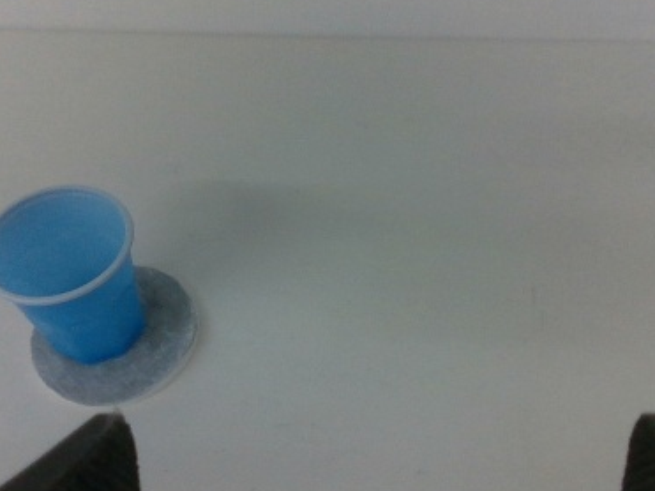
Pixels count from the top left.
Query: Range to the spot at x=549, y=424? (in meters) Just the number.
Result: 0.397
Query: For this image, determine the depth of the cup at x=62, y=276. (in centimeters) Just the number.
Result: 40.8
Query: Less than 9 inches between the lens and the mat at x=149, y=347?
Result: no
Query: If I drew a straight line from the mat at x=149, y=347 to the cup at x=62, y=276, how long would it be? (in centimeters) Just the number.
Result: 5.8
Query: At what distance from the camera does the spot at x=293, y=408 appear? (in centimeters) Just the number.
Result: 40.8
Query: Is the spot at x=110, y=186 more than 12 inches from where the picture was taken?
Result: yes
